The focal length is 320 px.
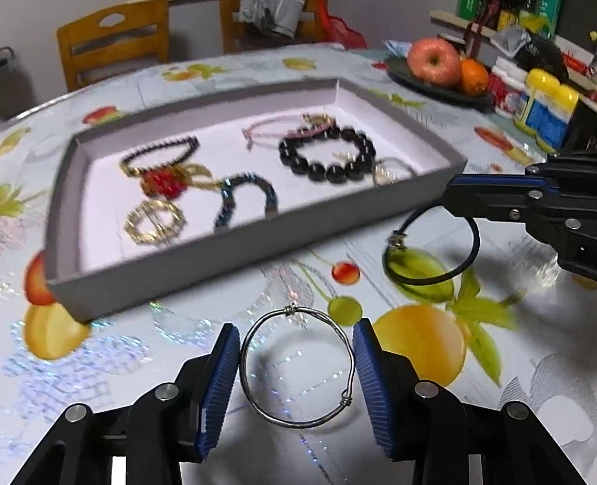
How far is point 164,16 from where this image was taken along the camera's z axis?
819 mm

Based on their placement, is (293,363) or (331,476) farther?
(293,363)

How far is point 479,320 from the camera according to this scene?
0.164 metres

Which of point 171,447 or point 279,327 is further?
point 279,327

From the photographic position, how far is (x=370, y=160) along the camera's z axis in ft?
0.820

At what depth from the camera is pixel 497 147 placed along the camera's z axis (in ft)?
1.117

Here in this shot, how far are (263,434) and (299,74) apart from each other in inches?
19.20

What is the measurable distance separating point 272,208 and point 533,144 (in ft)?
1.435

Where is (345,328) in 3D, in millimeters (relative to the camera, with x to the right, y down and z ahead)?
(25, 44, 159)

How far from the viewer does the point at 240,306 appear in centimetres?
16.5

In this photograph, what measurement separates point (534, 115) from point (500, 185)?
41.2cm

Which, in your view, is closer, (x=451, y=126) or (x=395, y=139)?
(x=395, y=139)

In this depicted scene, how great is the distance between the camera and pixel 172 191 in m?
0.217

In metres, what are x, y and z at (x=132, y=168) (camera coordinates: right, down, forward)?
(-0.147, -0.067, 0.250)

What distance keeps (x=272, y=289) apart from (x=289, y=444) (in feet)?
0.277

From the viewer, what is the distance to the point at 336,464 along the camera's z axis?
0.364 ft

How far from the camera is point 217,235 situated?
15.1 centimetres
